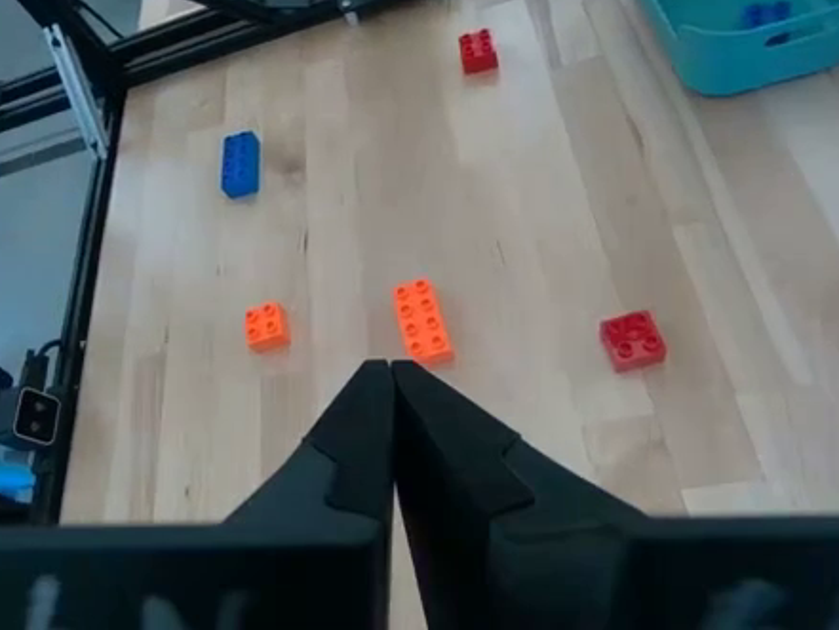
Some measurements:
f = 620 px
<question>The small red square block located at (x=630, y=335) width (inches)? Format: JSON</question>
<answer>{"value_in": 1.4}</answer>
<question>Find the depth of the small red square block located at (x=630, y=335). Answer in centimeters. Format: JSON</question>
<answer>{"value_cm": 41.1}</answer>
